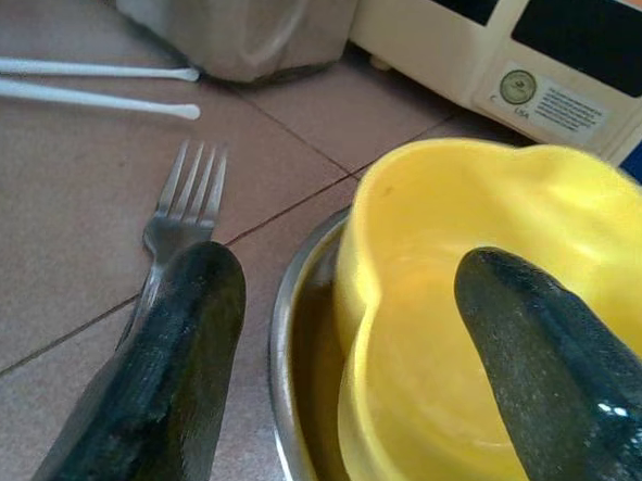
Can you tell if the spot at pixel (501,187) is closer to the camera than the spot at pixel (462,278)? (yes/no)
No.

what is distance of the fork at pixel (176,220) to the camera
17.5 cm.

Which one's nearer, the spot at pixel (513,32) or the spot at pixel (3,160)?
The spot at pixel (3,160).

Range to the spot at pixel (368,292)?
9.6 cm.

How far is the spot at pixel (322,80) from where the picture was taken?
28.9 cm.

